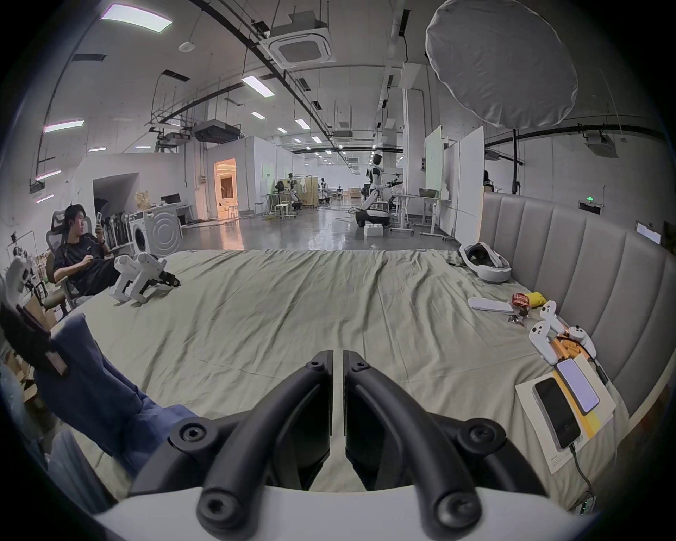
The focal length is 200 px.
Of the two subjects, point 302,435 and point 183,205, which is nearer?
point 302,435

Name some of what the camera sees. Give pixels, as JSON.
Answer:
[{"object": "grey padded headboard", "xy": [571, 262]}, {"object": "headset", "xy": [485, 265]}, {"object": "chair", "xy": [54, 240]}, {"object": "shirt", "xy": [91, 379]}]

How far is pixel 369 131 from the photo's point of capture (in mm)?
6059

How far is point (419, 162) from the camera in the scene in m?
4.782

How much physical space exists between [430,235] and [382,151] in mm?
4297

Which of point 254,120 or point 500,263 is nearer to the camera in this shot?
point 500,263

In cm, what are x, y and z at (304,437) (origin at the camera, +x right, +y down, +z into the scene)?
(-1.4, 6.9, 6.3)

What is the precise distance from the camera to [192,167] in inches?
203.52

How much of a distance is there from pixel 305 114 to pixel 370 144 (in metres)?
2.570

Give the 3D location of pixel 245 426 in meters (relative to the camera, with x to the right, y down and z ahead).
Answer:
(-0.029, 0.049, 0.046)

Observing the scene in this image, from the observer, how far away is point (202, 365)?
31.5 cm

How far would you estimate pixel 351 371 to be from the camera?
8.2 cm

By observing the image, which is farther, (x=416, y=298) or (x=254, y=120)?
(x=254, y=120)

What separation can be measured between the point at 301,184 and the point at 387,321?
6.889 metres

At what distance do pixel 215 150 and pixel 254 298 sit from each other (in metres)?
7.933

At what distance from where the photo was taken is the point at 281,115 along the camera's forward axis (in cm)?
550.7

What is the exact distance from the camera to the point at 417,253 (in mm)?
955

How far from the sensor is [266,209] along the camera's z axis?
6.479 meters
